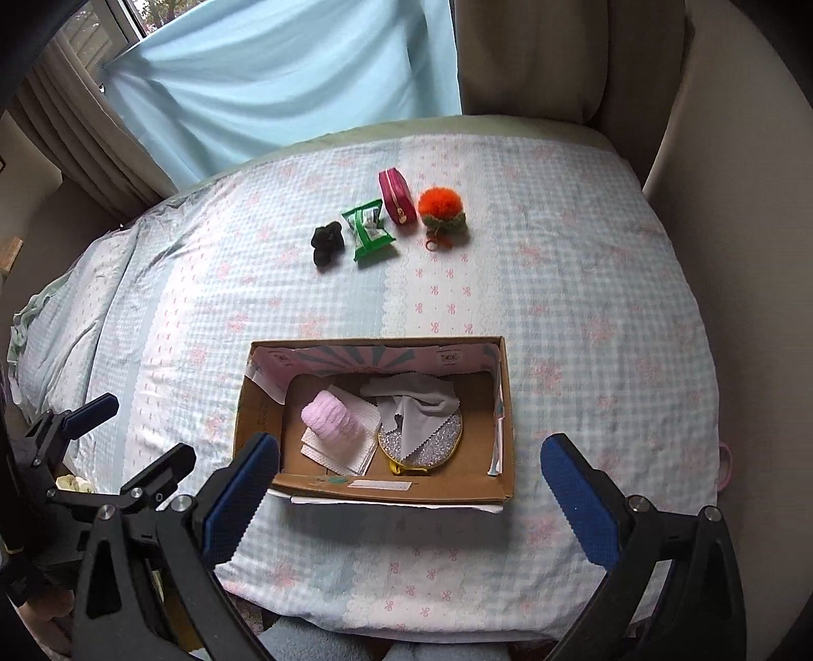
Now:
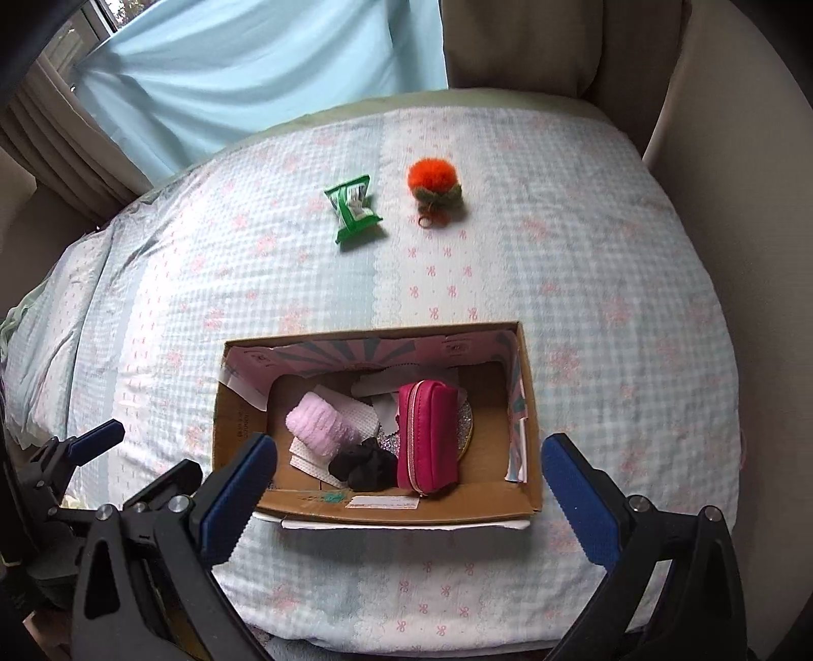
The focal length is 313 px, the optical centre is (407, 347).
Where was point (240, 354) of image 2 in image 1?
[265, 353]
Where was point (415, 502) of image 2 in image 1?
[407, 486]
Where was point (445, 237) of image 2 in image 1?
[449, 259]
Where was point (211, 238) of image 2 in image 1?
[237, 247]
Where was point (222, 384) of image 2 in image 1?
[248, 378]
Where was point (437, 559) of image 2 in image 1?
[425, 543]
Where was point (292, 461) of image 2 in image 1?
[303, 450]
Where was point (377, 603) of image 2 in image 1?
[369, 583]
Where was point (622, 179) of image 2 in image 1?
[618, 207]
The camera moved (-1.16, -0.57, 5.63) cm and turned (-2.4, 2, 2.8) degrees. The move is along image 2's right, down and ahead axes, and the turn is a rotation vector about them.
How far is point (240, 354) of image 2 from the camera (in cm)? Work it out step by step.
Match in image 1: (265, 353)
Lens distortion: too large to triangulate
Estimated depth ≈ 32.5 cm
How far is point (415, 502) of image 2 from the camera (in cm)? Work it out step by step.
Match in image 1: (407, 486)
Lens distortion: too large to triangulate
Estimated depth ≈ 26.0 cm
